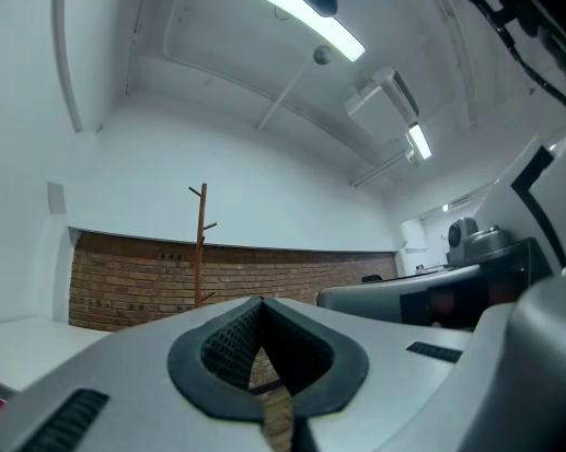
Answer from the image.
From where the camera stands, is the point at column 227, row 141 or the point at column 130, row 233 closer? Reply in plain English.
It's the point at column 130, row 233.
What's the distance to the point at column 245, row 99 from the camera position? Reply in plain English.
It's 1.66 meters away.
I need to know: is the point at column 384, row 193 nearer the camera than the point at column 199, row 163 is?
No
